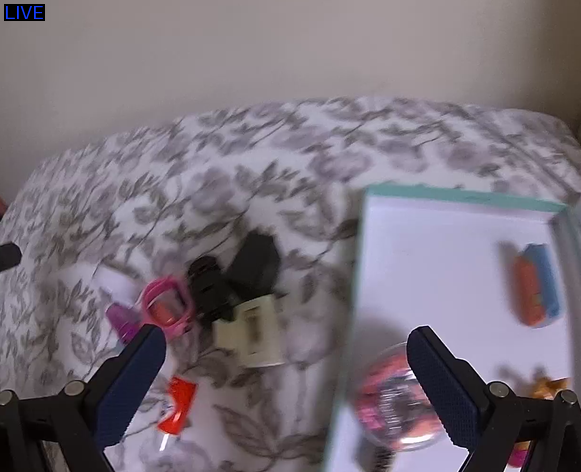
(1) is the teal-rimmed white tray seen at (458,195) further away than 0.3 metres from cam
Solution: no
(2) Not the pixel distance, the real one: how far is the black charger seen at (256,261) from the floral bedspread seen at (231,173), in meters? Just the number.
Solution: 0.158
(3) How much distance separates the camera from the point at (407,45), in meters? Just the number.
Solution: 0.332
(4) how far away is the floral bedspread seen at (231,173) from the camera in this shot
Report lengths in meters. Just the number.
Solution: 0.346
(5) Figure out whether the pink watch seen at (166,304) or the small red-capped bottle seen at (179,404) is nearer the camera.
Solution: small red-capped bottle
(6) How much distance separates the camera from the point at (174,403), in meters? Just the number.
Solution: 0.190
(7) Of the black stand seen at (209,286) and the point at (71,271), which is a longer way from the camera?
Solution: point at (71,271)
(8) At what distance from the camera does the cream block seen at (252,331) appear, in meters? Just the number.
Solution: 0.210
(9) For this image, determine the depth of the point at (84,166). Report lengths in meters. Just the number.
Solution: 0.486
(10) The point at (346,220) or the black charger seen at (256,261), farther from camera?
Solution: point at (346,220)
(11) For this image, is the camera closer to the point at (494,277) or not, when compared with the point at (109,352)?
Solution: yes
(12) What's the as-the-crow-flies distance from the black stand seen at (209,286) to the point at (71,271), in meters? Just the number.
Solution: 0.241
